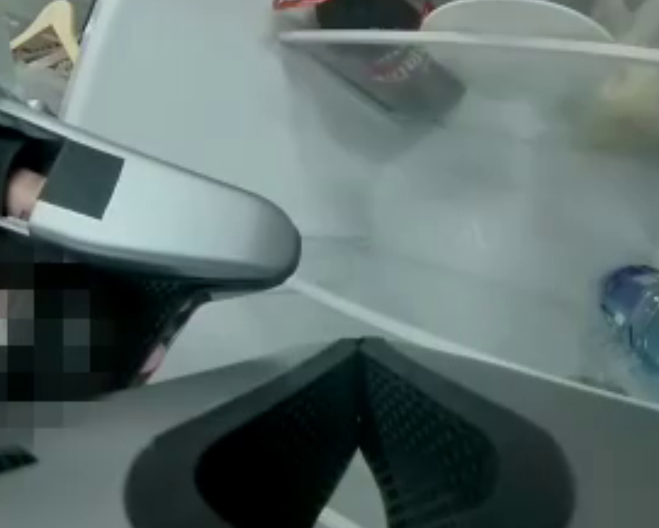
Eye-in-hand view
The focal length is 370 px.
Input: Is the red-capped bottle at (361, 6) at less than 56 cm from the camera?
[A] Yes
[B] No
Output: A
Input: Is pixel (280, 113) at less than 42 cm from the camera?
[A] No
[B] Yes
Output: B
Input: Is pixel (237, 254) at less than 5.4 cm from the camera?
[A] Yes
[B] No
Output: B
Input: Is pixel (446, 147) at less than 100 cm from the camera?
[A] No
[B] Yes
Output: B
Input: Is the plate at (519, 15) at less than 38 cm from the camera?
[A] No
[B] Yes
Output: B
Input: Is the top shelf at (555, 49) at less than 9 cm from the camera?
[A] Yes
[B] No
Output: B
